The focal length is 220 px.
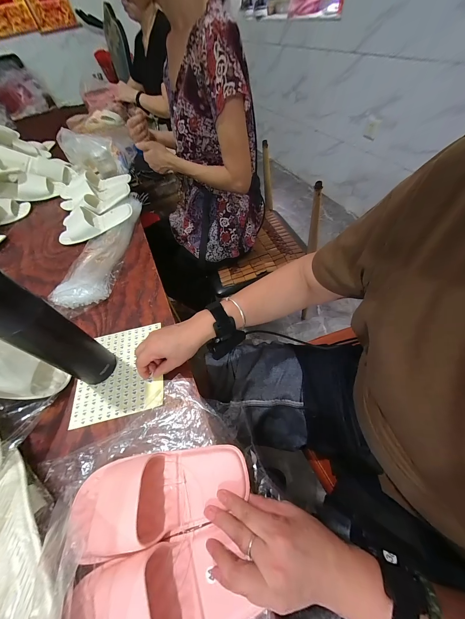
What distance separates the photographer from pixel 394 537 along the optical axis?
0.32 meters

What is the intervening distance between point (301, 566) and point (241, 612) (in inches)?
3.44

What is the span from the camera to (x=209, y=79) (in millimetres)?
491

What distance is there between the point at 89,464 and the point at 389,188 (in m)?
2.01

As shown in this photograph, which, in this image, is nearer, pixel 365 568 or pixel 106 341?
pixel 365 568

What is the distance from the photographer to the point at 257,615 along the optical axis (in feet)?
0.77

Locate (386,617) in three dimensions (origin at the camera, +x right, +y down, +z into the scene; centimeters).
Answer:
(14.6, 29.1, 21.2)

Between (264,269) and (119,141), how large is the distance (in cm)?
123.2

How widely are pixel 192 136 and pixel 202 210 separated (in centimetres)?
20.5

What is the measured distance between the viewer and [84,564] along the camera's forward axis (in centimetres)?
26.7

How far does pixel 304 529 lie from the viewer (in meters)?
0.25

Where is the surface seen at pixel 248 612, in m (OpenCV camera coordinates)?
(0.017, 0.319, 0.236)

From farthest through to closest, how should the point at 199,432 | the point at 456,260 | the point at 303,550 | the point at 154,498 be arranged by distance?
the point at 199,432 > the point at 154,498 > the point at 303,550 > the point at 456,260

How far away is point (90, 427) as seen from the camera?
36.6cm

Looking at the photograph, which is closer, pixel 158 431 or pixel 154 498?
pixel 154 498

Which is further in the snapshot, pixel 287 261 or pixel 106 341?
pixel 287 261

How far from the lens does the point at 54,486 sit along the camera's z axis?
1.046 ft

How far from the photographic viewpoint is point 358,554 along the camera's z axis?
24.5cm

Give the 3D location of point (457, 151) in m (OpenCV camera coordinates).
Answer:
(0.177, -0.125, 0.177)

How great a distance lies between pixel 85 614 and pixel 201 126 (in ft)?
2.92

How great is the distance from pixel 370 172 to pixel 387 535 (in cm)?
177.9

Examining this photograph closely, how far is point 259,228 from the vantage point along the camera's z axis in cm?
86.6

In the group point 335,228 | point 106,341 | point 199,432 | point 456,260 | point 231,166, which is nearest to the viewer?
point 456,260
